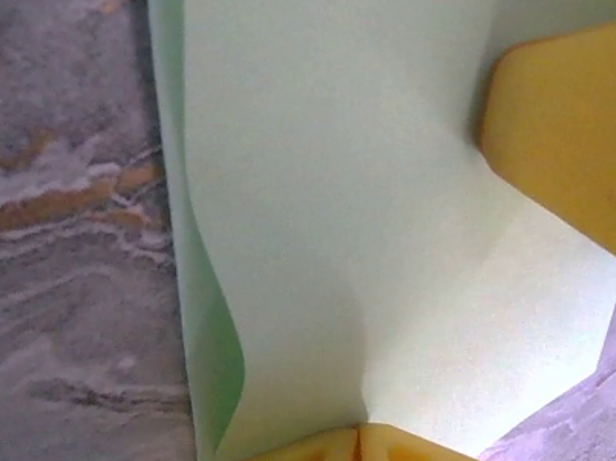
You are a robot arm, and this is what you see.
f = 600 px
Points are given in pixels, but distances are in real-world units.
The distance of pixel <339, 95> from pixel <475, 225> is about 3 centimetres.
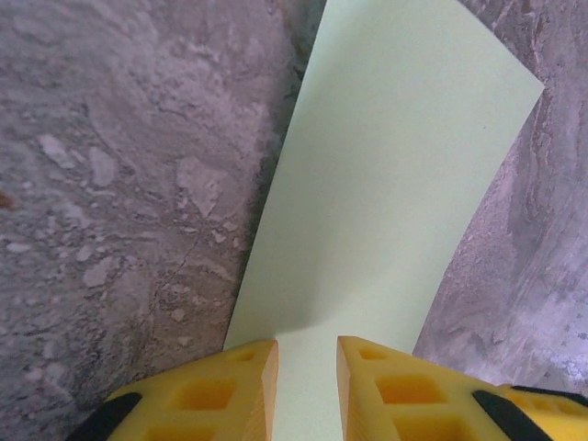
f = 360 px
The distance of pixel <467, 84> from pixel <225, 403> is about 10 centimetres.
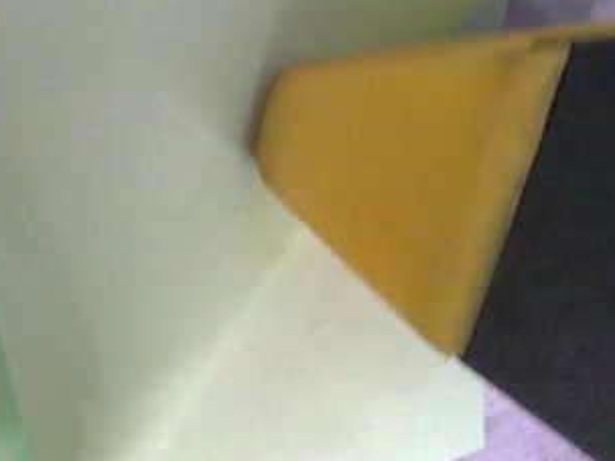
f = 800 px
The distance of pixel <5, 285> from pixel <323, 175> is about 4 centimetres.
